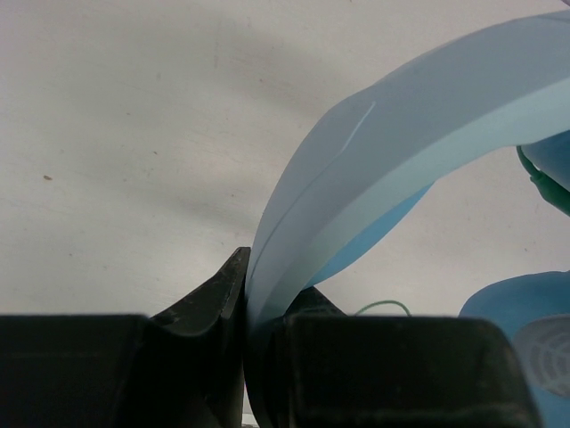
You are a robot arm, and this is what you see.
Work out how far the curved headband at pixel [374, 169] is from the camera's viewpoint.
The depth is 6.6cm.
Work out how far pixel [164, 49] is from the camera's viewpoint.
The depth is 37.3cm.
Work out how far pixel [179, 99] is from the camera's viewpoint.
The depth is 38.0cm.
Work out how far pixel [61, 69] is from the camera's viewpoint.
The depth is 34.4cm.
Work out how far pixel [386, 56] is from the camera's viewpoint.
The depth is 45.8cm.
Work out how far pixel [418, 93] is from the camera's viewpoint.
The depth is 7.0cm.
